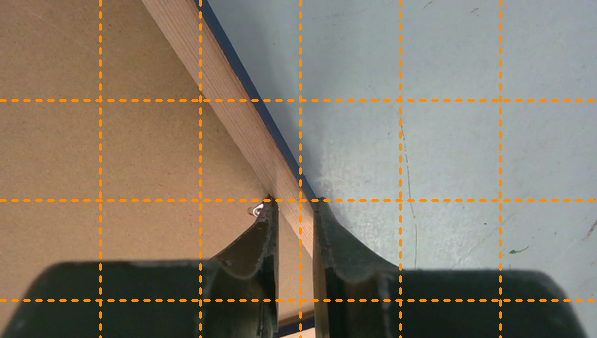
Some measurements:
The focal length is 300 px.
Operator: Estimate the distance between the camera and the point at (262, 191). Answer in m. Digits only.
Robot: 0.152
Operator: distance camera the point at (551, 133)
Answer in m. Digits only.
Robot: 0.153
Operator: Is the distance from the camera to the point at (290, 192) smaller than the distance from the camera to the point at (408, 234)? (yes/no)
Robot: yes
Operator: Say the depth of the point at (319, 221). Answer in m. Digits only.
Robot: 0.109
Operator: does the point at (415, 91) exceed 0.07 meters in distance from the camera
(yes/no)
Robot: yes
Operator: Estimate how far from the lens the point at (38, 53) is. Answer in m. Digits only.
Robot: 0.116
